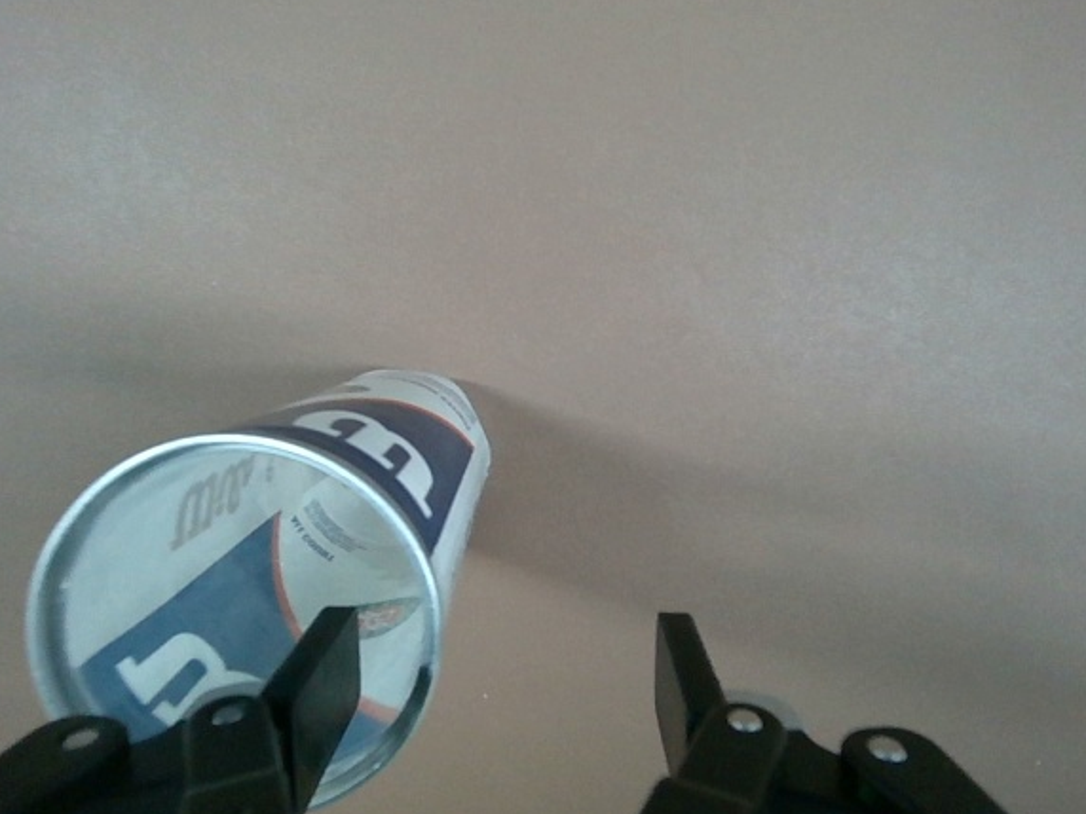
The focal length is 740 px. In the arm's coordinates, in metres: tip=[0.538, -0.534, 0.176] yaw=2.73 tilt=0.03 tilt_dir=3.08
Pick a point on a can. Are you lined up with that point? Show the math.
Can: at (181, 575)
Going straight down, the gripper lands at: (519, 497)
Error right in the picture ~ -0.078 m
Error up in the picture ~ 0.018 m (measured parallel to the ground, though from here the point appears below the landing spot)
Picture right, in the arm's axes = (cos(yaw), sin(yaw)) = (cos(2.73), sin(2.73)) = (-0.916, 0.400)
Picture up, in the arm's axes = (-sin(yaw), cos(yaw)) = (-0.400, -0.916)
Move = error right * picture right + error up * picture up = -0.078 * (-0.916, 0.400) + 0.018 * (-0.400, -0.916) = (0.064, -0.048) m
Target = tip + move = (0.538, -0.534) + (0.064, -0.048) = (0.602, -0.582) m
Distance to move = sqrt(0.064**2 + (-0.048)**2) = 0.080 m
Lined up (within 0.02 m)? 0.080 >= 0.02, so no
